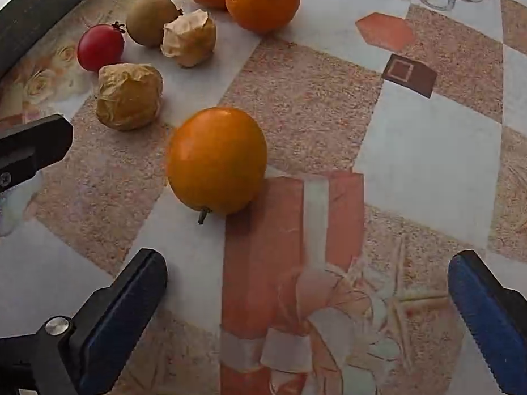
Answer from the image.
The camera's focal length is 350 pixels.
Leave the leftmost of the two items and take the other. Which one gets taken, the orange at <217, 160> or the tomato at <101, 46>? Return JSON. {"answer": "the orange"}
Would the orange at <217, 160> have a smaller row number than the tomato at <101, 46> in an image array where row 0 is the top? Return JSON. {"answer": "no"}
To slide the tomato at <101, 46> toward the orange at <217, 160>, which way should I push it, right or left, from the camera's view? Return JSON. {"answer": "right"}
